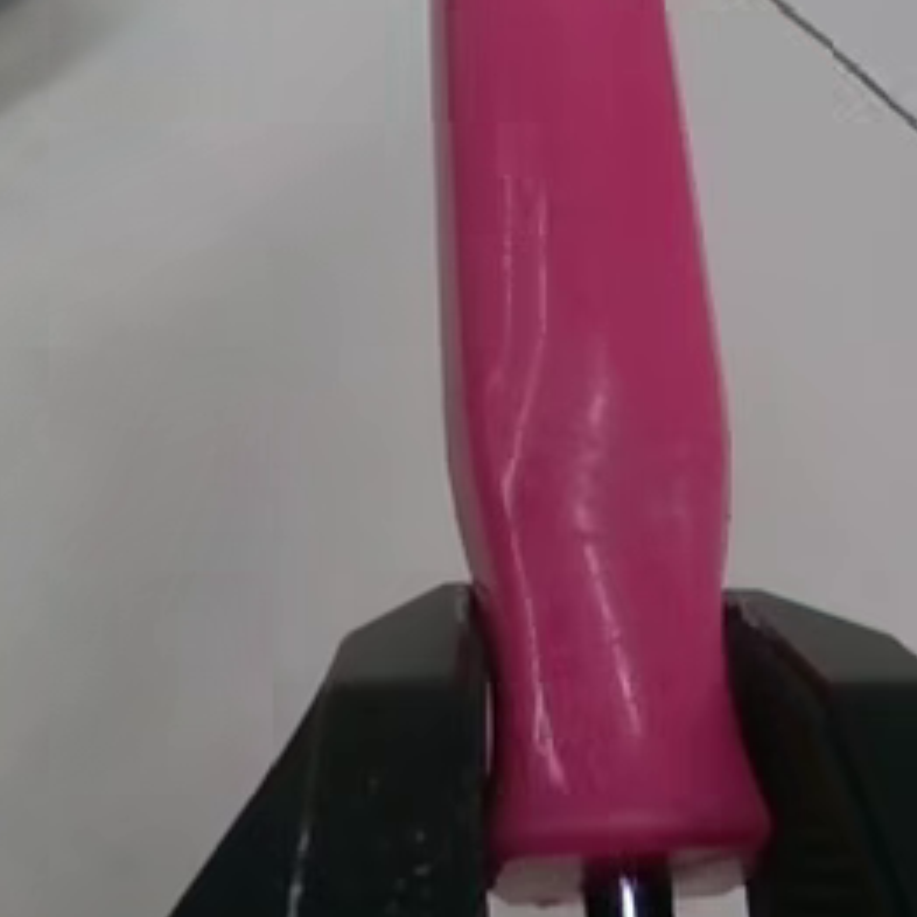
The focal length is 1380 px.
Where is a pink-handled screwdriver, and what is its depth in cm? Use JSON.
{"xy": [579, 323], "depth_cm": 10.1}
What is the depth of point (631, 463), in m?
0.10
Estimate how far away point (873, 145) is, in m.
0.27
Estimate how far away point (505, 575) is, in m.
0.09
